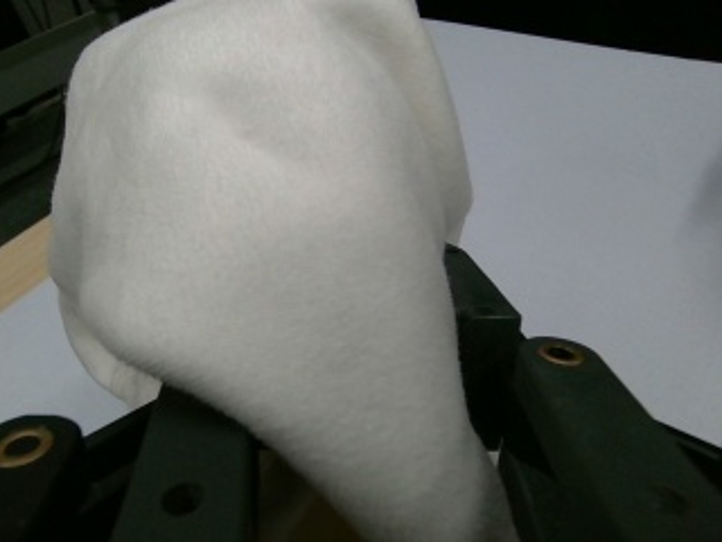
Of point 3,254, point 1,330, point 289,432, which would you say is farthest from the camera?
point 3,254

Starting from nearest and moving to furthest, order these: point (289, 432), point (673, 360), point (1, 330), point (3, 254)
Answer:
point (289, 432)
point (673, 360)
point (1, 330)
point (3, 254)

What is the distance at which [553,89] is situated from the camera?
45.4 centimetres

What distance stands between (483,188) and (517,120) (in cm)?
9.8

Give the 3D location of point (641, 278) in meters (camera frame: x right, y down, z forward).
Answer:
(0.166, 0.005, 0.304)

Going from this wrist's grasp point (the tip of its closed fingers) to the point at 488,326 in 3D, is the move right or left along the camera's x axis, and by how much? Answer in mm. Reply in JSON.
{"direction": "right", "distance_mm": 21}

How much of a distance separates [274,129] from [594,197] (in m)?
0.340

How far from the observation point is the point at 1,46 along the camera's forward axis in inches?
57.22

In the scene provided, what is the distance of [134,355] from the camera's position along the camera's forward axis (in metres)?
0.061

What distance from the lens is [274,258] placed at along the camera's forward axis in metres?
0.061

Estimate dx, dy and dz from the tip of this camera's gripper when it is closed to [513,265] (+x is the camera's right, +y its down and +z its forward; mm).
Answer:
(94, -11, 201)

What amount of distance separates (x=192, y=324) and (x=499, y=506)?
0.054 metres

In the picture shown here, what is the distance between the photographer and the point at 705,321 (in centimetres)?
28.3

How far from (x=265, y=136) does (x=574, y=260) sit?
292 millimetres

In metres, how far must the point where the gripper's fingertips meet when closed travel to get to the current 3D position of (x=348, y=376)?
0.051

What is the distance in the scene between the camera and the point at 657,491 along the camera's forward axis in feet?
0.181

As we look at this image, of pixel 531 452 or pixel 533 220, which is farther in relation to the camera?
pixel 533 220

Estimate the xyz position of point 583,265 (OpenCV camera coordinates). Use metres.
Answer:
(0.136, -0.003, 0.313)

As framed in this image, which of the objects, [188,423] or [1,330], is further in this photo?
[1,330]

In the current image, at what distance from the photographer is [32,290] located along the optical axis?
0.352m

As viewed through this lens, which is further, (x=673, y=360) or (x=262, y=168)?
(x=673, y=360)

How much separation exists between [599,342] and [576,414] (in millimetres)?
234

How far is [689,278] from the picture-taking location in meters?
0.303

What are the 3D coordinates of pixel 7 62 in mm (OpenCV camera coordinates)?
(-1037, -614, 1350)

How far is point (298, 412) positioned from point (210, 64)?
0.155ft

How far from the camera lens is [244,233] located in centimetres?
6.1

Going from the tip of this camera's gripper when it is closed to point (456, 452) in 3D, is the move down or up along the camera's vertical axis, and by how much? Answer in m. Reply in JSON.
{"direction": "down", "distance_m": 0.018}
